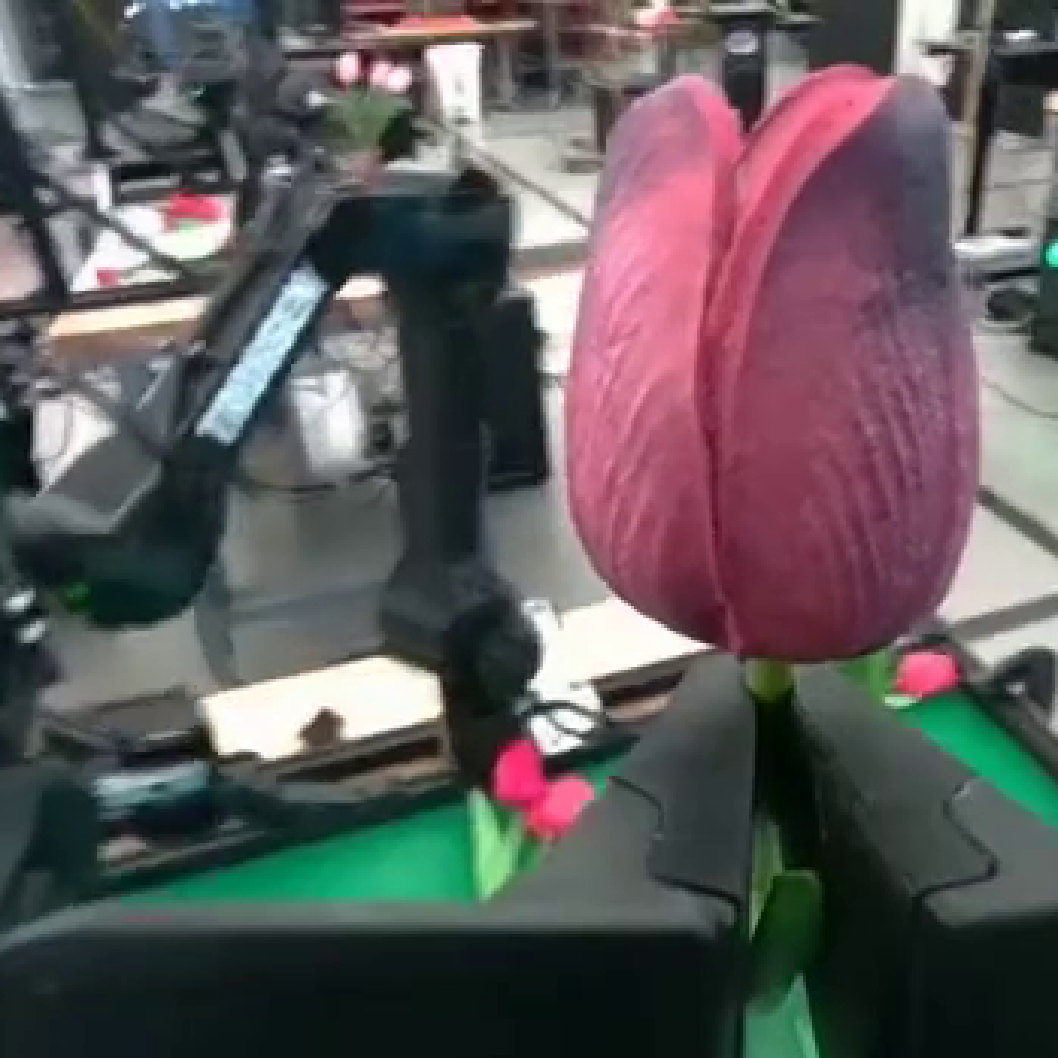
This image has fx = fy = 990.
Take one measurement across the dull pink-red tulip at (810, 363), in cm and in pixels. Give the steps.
Physical size ≈ 3.6 cm
Endpoints: (568, 363), (974, 363)
Apparent size = 974 - 568 = 406 px
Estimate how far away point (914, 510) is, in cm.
8.3
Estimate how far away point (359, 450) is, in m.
2.841
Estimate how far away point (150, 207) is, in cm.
222.5
